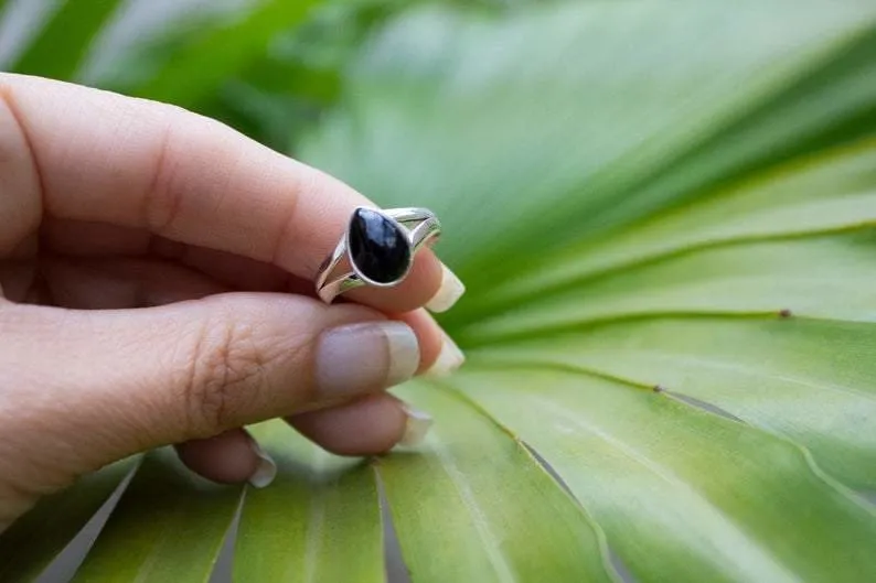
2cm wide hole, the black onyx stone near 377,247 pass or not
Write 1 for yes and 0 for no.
1

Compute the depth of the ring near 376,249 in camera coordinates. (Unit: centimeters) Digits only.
22.1

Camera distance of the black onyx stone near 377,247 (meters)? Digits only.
0.221

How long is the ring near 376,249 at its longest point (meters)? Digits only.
0.020

